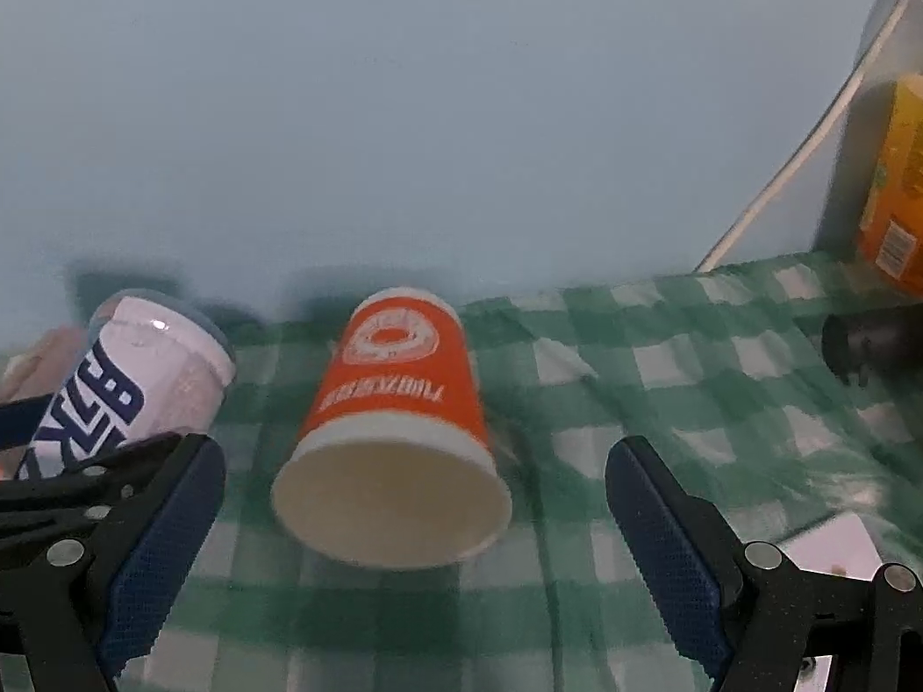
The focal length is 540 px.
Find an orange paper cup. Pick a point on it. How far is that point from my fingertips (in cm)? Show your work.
Where the fingertips would meet: at (423, 450), depth ≈ 12.9 cm
Orange paper cup: at (387, 481), depth ≈ 17.6 cm
Ahead = object depth - fingertip depth = 17.6 - 12.9 = 4.7 cm
Right of the fingertips ≈ -1.2 cm
Down from the fingertips ≈ 2.5 cm
Straight-line distance = √(ahead² + right² + down²) = √(4.7² + (-1.2)² + 2.5²) = 5.5 cm
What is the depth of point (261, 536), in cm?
23.2
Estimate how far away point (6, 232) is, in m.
0.294
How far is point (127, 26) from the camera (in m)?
0.220
